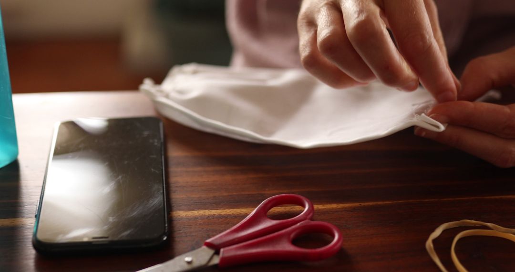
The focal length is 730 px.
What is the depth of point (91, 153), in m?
0.486
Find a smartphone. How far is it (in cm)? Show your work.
Pixel: (103, 187)
Edge pixels: (61, 252), (149, 117)
Size in the image = √((149 − 61)² + (252 − 117)²) = 161 px
Real size ≈ 9.9 cm
Depth = focal length × real size ÷ size in the image = 730 × 9.9 ÷ 161 = 44.9 cm
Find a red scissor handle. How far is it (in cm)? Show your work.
Pixel: (283, 246)
Edge pixels: (220, 257), (341, 235)
Size in the image = √((341 − 220)² + (257 − 235)²) = 123 px
Real size ≈ 6.8 cm
Depth = focal length × real size ÷ size in the image = 730 × 6.8 ÷ 123 = 40.4 cm
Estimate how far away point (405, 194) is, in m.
0.471
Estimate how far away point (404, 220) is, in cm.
44.6
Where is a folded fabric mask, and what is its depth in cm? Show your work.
Pixel: (285, 107)
Edge pixels: (139, 88), (444, 127)
Size in the image = √((444 − 139)² + (127 − 88)²) = 307 px
Real size ≈ 23.2 cm
Depth = focal length × real size ÷ size in the image = 730 × 23.2 ÷ 307 = 55.2 cm
